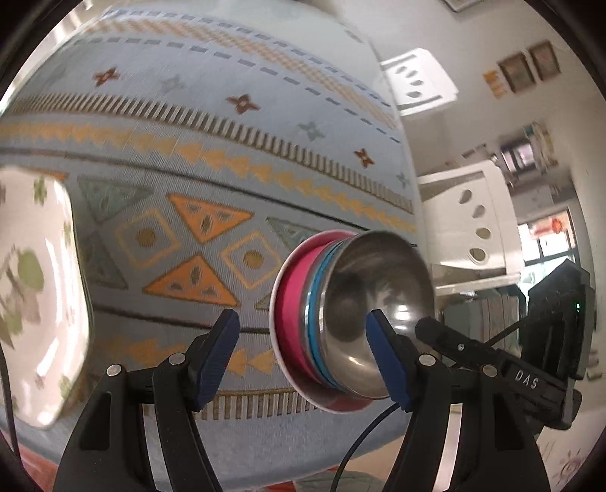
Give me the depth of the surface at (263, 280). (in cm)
The depth is 21.2cm.

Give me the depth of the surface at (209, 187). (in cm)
The depth is 20.1cm.

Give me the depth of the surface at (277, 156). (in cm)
The depth is 24.9cm.

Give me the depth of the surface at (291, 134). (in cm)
The depth is 26.9cm.

